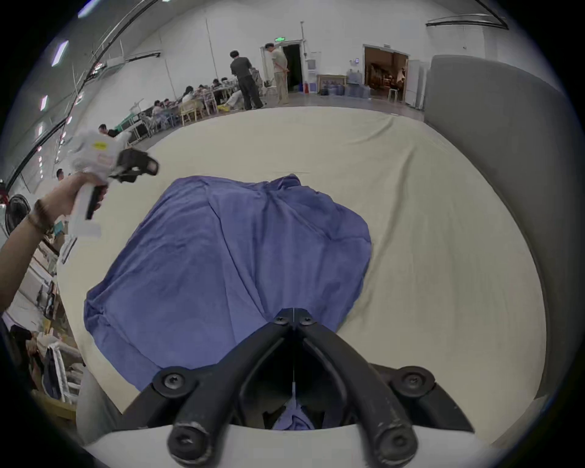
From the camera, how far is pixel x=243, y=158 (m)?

roughly 0.456 metres

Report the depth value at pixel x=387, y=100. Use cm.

roughly 427.8 centimetres

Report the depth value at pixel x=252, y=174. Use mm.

roughly 391 millimetres

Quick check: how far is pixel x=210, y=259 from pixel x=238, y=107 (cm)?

roughly 493.2 centimetres

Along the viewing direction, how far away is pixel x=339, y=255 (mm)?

roughly 226 millimetres

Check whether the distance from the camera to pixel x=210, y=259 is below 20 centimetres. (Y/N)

N

